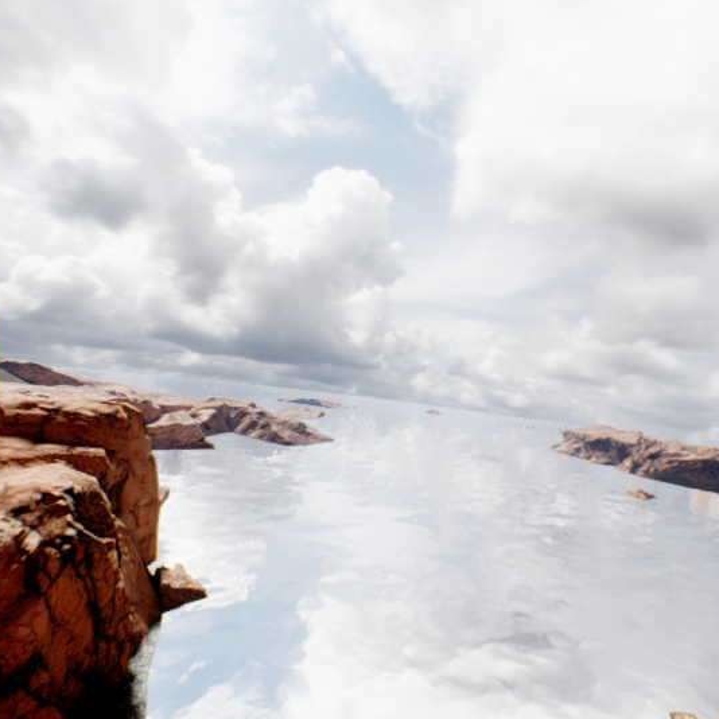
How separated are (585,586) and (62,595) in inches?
2531

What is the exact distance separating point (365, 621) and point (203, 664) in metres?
17.0

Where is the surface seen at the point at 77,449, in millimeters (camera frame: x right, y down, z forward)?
(-29515, 9362, 46862)

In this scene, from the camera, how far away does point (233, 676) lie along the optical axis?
38083mm

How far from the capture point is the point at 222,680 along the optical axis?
3751cm

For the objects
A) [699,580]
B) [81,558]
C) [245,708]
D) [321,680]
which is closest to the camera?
[81,558]

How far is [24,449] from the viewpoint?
43.5 meters

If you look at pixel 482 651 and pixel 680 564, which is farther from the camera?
pixel 680 564

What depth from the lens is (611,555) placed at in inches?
3014

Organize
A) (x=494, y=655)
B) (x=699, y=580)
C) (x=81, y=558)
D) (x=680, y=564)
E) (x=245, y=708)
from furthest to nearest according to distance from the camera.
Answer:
(x=680, y=564) > (x=699, y=580) > (x=494, y=655) > (x=245, y=708) > (x=81, y=558)

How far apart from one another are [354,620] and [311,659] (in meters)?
8.13

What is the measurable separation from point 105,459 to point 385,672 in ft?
116

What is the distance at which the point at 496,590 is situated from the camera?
58678 mm

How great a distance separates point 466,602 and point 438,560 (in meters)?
11.8

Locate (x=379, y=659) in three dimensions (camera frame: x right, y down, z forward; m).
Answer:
(1.99, 28.49, 42.19)

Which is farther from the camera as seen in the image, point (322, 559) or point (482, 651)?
point (322, 559)

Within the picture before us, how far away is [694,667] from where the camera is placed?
45841 millimetres

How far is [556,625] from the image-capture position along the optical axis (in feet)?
169

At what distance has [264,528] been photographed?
71990 mm

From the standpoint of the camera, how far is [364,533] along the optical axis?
7429 cm

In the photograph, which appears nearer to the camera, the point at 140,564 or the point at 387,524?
the point at 140,564

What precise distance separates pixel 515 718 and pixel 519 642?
455 inches

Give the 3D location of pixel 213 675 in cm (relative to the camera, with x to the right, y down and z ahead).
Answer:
(-1222, 2663, 3801)
